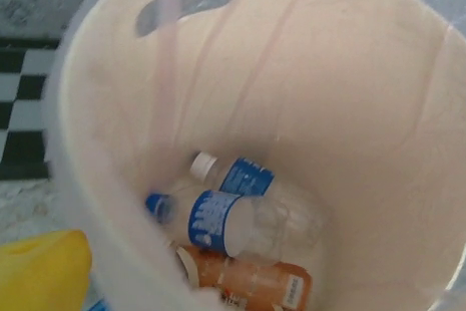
From the jaws, the white cap at (204, 160) is off to the left as seen in the photo.
The sideways direction that takes the gripper away from the blue label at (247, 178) is right.
